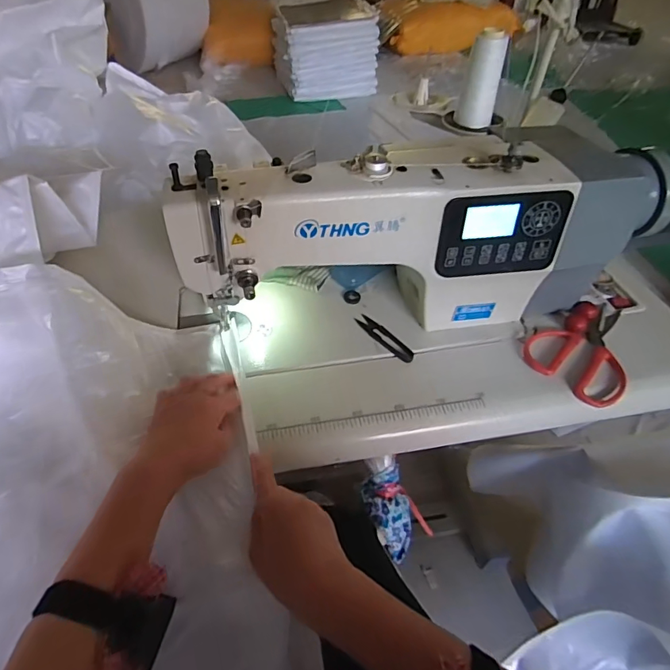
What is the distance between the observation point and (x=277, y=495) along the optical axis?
17.47 inches

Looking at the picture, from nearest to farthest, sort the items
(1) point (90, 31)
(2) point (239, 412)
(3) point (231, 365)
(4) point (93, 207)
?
(2) point (239, 412)
(3) point (231, 365)
(4) point (93, 207)
(1) point (90, 31)

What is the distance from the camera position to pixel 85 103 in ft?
3.586

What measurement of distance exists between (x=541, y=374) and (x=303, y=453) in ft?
1.045

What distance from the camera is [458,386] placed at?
0.605 m

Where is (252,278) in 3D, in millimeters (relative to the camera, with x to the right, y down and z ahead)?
(-98, -69, 526)

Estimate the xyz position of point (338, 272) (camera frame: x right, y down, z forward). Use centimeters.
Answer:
(0.1, -10.2, 70.4)

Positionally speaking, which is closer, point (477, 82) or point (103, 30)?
point (477, 82)

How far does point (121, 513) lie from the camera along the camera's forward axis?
39.1 centimetres

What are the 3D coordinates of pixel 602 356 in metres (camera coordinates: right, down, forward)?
(0.348, 0.020, 0.656)

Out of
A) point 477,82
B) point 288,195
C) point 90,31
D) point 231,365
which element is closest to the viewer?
point 288,195

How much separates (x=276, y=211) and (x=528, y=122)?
0.599m

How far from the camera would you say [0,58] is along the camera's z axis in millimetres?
1011

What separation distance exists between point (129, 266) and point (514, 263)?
0.561m

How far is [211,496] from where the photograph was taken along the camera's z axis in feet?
1.533

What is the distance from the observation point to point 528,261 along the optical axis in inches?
22.90

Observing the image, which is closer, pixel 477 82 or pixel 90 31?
pixel 477 82

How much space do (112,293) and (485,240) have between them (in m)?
0.533

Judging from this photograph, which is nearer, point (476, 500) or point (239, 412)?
point (239, 412)

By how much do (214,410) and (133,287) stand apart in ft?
0.999

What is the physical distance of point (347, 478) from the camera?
1172 millimetres

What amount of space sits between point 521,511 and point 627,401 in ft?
2.092

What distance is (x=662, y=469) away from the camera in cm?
81.3
